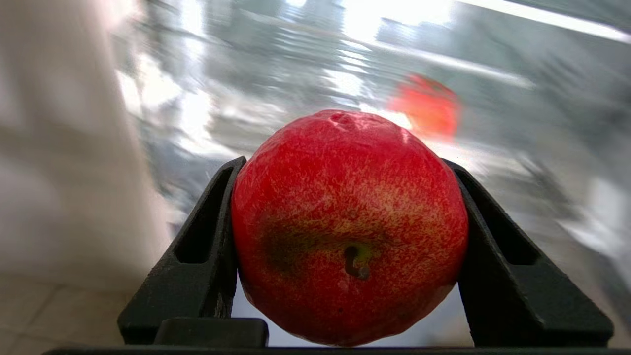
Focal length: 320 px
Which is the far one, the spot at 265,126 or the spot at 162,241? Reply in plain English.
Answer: The farther one is the spot at 162,241.
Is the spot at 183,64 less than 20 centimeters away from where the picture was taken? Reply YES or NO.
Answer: NO.
